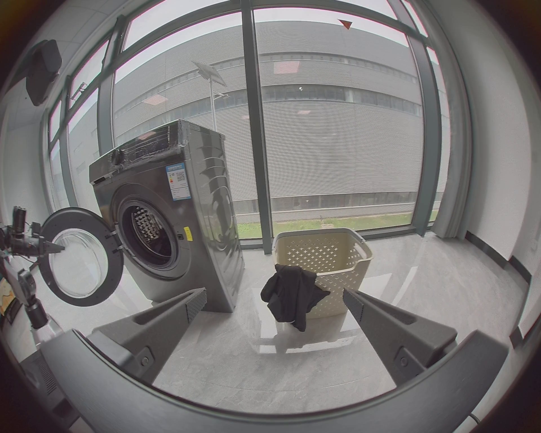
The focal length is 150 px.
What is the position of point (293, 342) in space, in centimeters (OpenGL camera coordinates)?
(9.8, -53.3, -49.7)

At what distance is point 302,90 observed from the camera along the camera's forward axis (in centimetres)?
75.6

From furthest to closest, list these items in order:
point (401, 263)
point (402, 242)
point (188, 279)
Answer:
point (402, 242), point (401, 263), point (188, 279)

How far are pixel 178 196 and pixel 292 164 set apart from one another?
76.5cm

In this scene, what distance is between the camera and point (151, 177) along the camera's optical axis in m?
0.386

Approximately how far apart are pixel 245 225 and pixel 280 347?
33.57 inches

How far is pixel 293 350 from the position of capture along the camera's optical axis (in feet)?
1.519

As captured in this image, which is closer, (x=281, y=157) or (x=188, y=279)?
(x=188, y=279)

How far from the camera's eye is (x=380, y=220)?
3.686 feet

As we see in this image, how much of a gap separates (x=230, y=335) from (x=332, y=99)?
146.4cm

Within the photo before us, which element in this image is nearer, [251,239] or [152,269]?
[152,269]

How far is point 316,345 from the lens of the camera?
1.544ft

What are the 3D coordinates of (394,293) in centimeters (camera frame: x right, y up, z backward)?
(69.2, -43.3, -60.4)

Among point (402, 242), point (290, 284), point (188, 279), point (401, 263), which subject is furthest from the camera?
point (402, 242)

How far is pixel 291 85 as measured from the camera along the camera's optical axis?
742 millimetres

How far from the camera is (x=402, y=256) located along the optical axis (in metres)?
0.847

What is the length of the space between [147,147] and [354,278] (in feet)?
2.745

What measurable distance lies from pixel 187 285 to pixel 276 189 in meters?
0.805

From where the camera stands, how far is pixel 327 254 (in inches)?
28.31

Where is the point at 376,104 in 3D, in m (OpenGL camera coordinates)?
(0.767, 0.810, -0.746)

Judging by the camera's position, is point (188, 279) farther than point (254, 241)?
No

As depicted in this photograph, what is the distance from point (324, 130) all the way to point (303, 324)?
42.65 inches

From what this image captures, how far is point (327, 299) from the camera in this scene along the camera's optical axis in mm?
520
